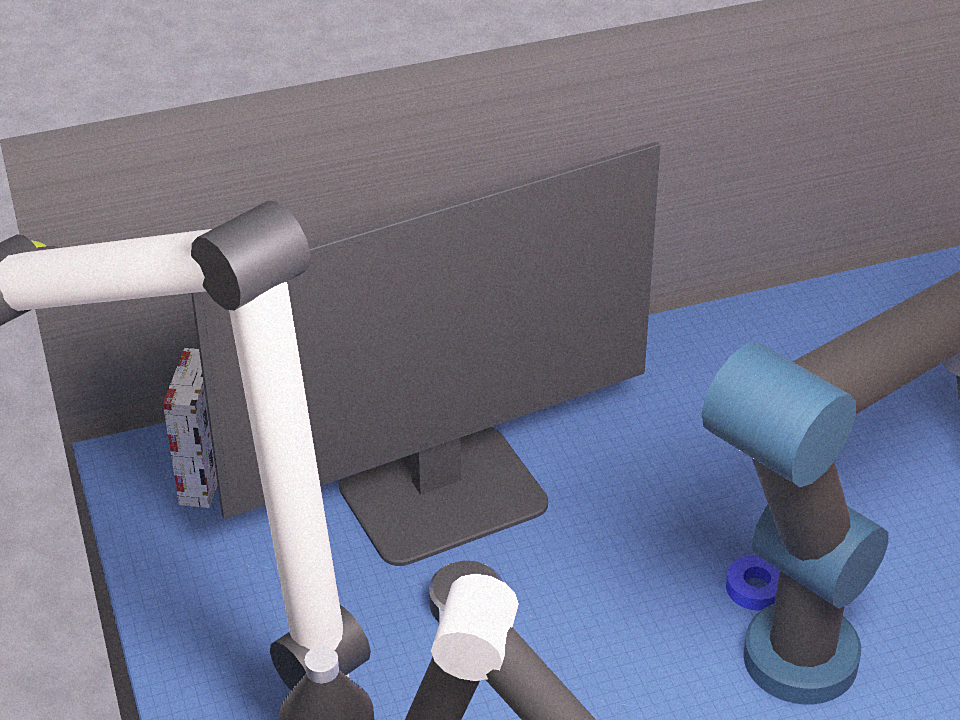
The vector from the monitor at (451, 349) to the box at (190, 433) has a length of 1.1 feet.
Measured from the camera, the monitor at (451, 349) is 7.0 feet away.
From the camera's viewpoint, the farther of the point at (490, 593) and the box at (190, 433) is the box at (190, 433).
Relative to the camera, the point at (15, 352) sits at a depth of 12.9 feet.
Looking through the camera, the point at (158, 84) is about 15.4 feet away.
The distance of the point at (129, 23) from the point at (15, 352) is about 4.3 feet.
